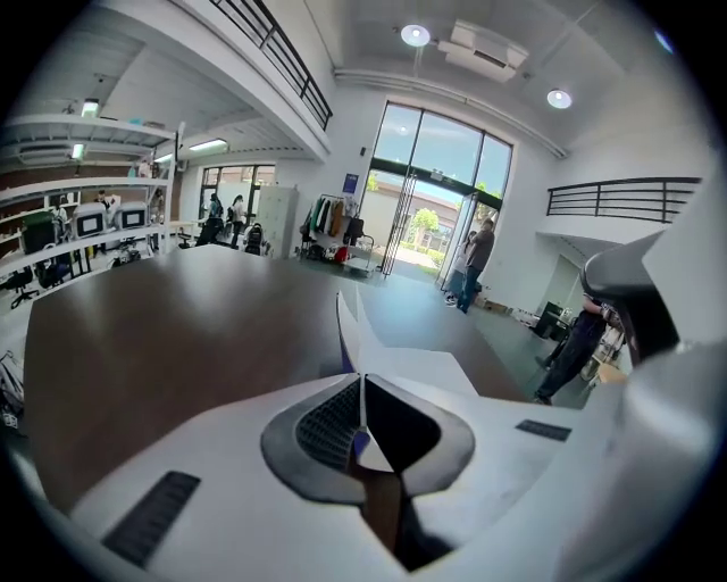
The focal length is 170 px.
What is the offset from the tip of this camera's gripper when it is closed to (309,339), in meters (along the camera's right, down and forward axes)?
(-0.104, 0.034, 0.191)

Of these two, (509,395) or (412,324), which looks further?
(412,324)

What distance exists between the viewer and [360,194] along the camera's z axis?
139.61 inches

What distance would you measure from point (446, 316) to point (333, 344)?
40.3cm

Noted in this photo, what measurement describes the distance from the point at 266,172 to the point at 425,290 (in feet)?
16.599

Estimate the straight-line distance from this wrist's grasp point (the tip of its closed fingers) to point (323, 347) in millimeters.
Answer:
203

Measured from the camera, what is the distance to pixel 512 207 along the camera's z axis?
10.039ft

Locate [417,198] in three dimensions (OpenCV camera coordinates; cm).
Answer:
(133.5, -224.7, 371.3)

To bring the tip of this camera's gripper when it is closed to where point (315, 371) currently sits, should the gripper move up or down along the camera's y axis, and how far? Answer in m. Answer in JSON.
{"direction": "down", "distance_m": 0.067}

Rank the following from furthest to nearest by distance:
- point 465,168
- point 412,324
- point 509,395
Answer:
point 465,168 → point 412,324 → point 509,395

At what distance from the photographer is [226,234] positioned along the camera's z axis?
3.852 metres

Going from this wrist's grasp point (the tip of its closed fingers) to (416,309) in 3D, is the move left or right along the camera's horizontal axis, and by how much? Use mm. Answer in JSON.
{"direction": "right", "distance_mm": 164}

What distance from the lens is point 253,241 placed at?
9.549ft

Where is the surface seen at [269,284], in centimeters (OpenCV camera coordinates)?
(-25.9, -2.0, 45.0)

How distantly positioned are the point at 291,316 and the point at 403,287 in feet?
10.992

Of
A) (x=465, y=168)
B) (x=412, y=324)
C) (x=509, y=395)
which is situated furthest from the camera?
(x=465, y=168)

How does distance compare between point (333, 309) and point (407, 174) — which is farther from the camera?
point (407, 174)

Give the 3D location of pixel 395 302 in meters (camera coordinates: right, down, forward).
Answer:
(0.109, 0.036, 0.541)

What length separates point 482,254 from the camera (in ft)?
7.374

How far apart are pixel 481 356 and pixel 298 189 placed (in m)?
4.512

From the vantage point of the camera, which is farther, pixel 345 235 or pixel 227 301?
pixel 345 235

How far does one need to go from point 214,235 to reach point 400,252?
4019 mm

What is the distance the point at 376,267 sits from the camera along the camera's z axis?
4280 millimetres

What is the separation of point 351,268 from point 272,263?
10.601ft

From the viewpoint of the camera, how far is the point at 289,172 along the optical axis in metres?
3.496

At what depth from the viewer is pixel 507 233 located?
327.1 cm

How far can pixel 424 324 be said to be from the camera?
0.451 metres
